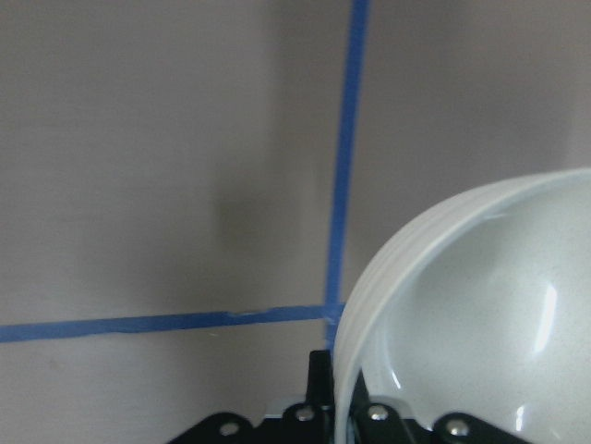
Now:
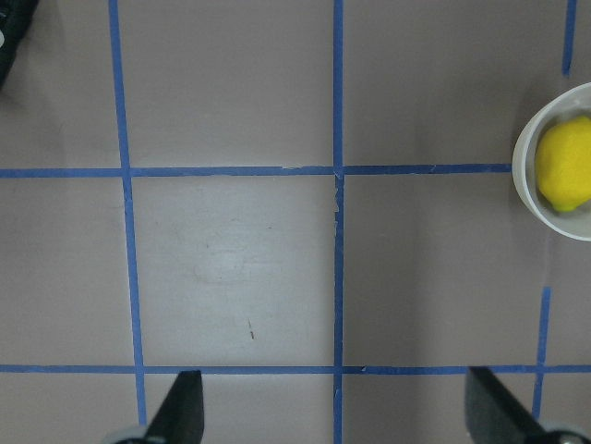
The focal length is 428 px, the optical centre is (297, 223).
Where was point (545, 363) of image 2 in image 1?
out of view
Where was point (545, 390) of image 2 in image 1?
out of view
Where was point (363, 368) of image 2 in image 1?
out of view
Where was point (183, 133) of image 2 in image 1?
[54, 262]
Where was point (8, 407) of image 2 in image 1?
out of view
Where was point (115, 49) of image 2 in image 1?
out of view
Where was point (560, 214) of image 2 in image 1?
out of view
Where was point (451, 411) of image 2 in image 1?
out of view
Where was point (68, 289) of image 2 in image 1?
out of view
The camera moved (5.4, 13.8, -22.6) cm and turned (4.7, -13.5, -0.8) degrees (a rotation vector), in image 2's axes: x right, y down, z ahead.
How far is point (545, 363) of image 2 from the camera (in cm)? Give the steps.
Same point in image 1: out of view, so can't triangulate
Depth by eye: about 50.9 cm
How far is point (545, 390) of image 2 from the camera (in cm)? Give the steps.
Same point in image 1: out of view, so can't triangulate
Depth by eye: about 51.4 cm
